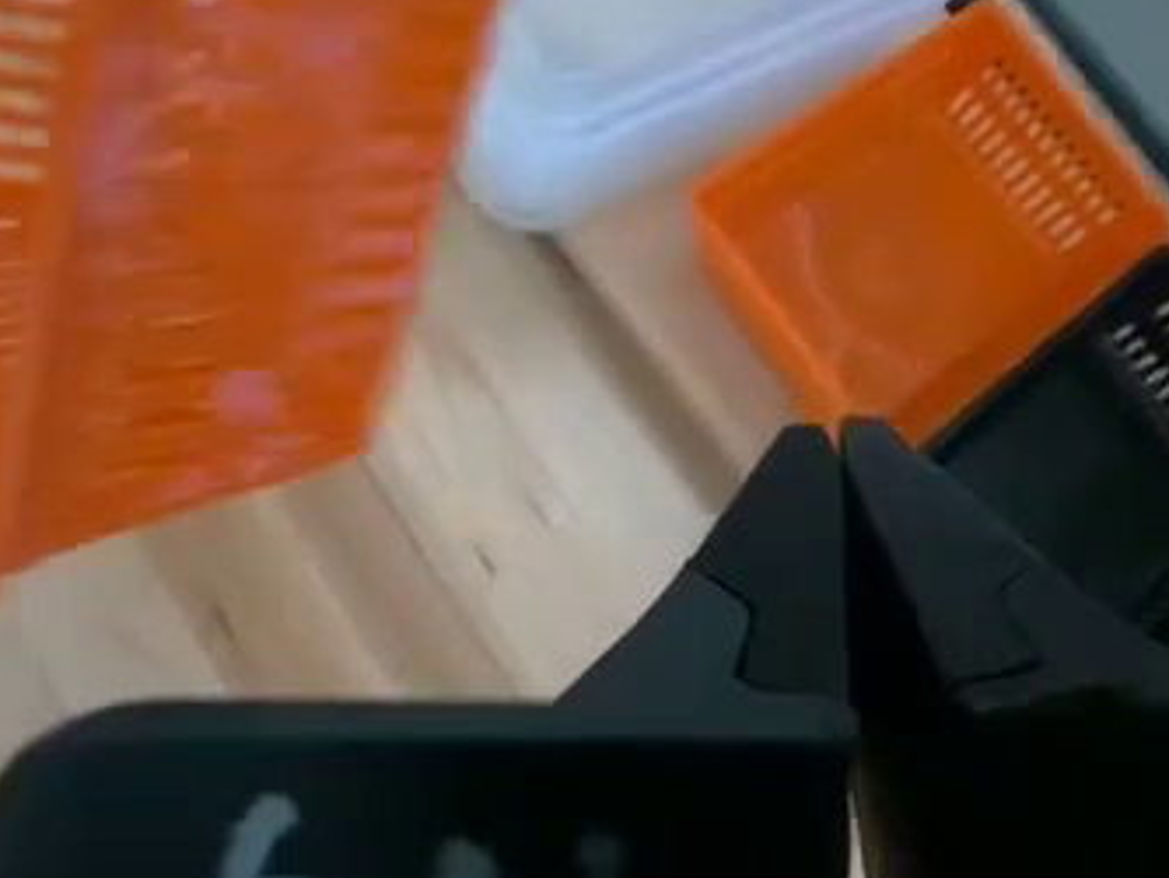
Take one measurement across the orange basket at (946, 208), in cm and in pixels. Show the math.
Real span: about 12.3 cm
Opposite edges: (832, 103), (1023, 357)
Apparent span = sqrt((1023 - 832)^2 + (357 - 103)^2) = 318 px
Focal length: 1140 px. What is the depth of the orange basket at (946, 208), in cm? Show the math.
Distance = focal length * real span / apparent span = 1140 * 12.3 / 318 = 44.1 cm
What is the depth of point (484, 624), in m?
0.413
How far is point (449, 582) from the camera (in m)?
0.414
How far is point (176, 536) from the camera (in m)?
0.397
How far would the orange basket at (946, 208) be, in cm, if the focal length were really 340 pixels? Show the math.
Distance = focal length * real span / apparent span = 340 * 12.3 / 318 = 13.2 cm
